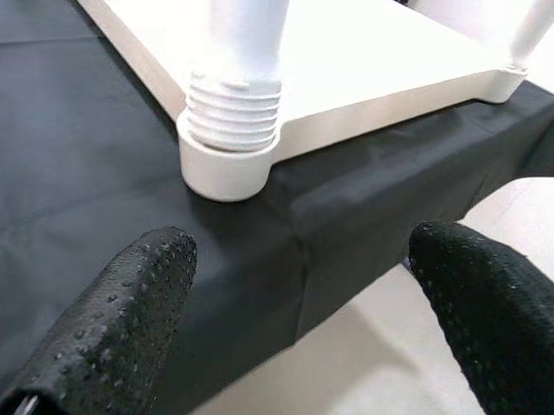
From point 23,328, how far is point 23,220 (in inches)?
2.32

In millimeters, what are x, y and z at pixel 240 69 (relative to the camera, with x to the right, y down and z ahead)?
(-18, -62, 158)

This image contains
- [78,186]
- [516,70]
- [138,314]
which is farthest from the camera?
[516,70]

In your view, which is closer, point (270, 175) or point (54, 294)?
point (54, 294)

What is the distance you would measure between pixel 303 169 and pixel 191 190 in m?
0.08

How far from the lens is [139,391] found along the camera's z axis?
65 mm

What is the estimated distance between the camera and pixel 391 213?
0.831 feet

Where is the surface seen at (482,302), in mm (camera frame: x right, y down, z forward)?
(42, 20, 71)

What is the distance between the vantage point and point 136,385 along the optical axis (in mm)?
64

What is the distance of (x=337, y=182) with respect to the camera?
0.24m

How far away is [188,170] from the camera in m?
0.20

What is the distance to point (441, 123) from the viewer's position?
0.33 meters

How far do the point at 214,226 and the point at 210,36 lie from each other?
9.5 cm

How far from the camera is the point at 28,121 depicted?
225 millimetres

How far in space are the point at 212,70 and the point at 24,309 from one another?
0.13 metres

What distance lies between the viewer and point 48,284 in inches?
6.02

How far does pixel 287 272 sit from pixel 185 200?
0.237ft

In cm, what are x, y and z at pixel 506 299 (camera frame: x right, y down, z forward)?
(4.3, 1.8, 6.6)

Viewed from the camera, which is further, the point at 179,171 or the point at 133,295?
the point at 179,171

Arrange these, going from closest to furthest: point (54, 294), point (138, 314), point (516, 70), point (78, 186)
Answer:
1. point (138, 314)
2. point (54, 294)
3. point (78, 186)
4. point (516, 70)

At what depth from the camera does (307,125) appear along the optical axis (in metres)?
0.24

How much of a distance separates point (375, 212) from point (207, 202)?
115 mm
